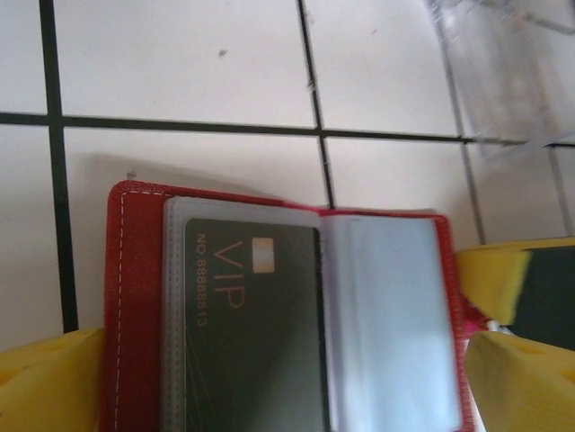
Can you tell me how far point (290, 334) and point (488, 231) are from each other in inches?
5.80

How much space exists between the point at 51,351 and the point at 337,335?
0.092 m

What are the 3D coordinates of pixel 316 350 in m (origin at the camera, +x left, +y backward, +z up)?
(-0.011, -0.122, -0.045)

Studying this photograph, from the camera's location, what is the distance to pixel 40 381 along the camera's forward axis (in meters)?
0.067

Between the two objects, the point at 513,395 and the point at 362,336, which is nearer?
the point at 513,395

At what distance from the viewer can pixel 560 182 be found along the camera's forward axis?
0.823 ft

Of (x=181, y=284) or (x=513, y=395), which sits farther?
(x=181, y=284)

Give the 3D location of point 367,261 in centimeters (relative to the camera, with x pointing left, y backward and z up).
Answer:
(-3.3, -14.4, -1.7)

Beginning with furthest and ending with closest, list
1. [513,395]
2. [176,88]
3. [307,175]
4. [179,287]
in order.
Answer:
[307,175]
[176,88]
[179,287]
[513,395]

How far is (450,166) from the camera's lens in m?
0.196

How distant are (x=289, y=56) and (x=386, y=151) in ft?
0.212

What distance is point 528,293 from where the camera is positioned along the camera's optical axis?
14.4 cm

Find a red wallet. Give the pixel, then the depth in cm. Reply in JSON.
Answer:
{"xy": [135, 315], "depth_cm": 9.6}

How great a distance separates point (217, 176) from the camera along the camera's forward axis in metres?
0.132

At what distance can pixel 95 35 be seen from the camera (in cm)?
11.9

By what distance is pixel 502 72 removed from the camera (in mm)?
230

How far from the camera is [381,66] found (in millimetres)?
183

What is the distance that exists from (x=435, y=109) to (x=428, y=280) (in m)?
0.099
